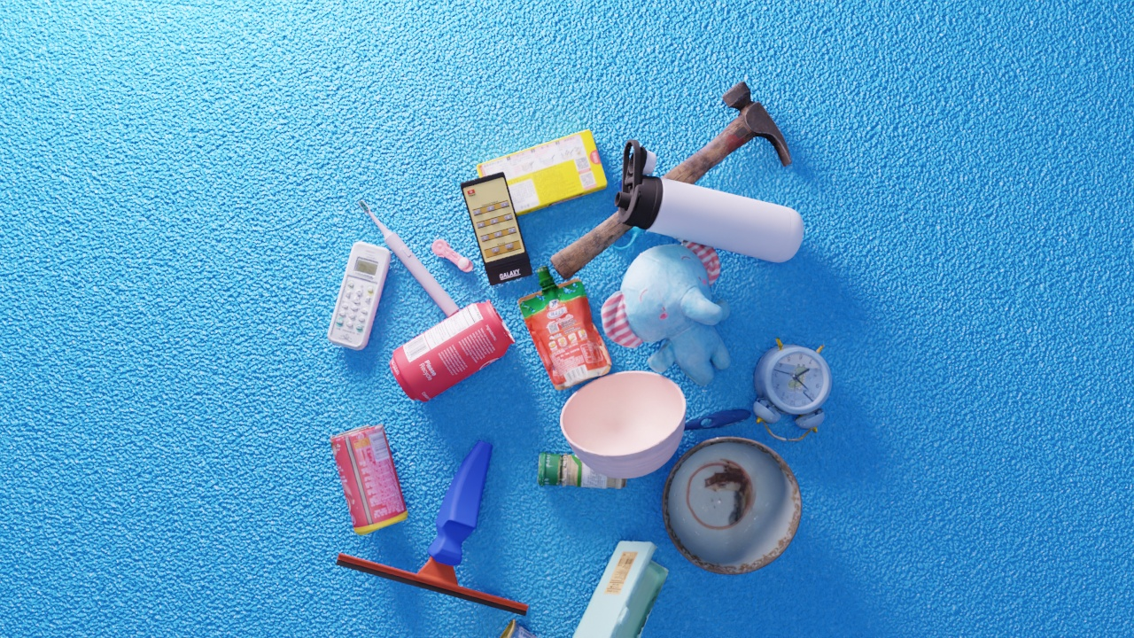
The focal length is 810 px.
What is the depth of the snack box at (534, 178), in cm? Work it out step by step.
Edge pixels: (480, 176), (594, 140)
Actual span across the line of sight ≈ 15.1 cm
Span in pixels = sqrt((594 - 480)^2 + (176 - 140)^2) = 120 px
Distance = focal length * actual span / span in pixels = 810 * 15.1 / 120 = 101.9 cm
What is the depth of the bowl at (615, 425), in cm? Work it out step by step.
Edge pixels: (559, 424), (684, 424)
Actual span across the line of sight ≈ 14.9 cm
Span in pixels = 684 - 559 = 125 px
Distance = focal length * actual span / span in pixels = 810 * 14.9 / 125 = 96.6 cm
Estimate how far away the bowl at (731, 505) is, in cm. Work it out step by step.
Edge pixels: (661, 505), (801, 505)
Actual span across the line of sight ≈ 16.8 cm
Span in pixels = 801 - 661 = 140 px
Distance = focal length * actual span / span in pixels = 810 * 16.8 / 140 = 97.2 cm
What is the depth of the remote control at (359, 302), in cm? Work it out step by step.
Edge pixels: (373, 245), (344, 347)
Actual span across the line of sight ≈ 13.4 cm
Span in pixels = sqrt((373 - 344)^2 + (347 - 245)^2) = 106 px
Distance = focal length * actual span / span in pixels = 810 * 13.4 / 106 = 102.4 cm
